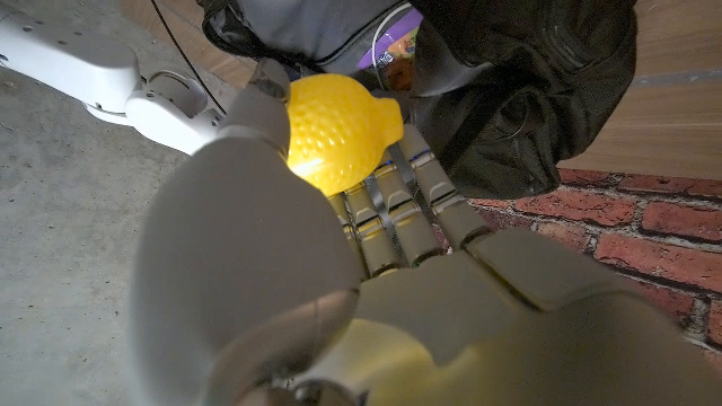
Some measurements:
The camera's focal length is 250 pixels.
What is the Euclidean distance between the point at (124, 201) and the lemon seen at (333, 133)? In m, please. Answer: 0.881 metres
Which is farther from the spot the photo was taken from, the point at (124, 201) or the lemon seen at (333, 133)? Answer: the point at (124, 201)
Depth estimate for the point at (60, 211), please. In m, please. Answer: 0.636 metres
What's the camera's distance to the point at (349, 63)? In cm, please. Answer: 38.0 centimetres
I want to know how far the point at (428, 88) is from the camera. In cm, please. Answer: 22.0 centimetres
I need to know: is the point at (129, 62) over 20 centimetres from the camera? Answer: yes
